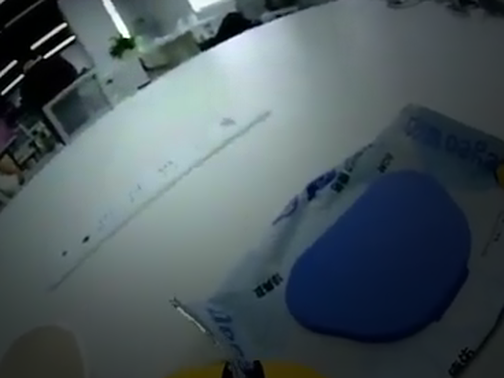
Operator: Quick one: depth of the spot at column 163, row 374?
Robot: 5.0 inches
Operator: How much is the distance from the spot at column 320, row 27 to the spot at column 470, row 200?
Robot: 23.7 inches
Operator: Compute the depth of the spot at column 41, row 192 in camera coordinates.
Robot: 19.3 inches
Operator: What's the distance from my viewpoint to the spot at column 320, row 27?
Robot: 23.5 inches
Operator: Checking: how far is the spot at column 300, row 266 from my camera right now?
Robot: 5.5 inches
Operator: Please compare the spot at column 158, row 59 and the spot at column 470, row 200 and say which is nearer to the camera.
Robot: the spot at column 470, row 200
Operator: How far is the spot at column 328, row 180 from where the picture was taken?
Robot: 7.2 inches
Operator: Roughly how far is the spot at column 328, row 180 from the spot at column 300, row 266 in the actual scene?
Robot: 2.6 inches
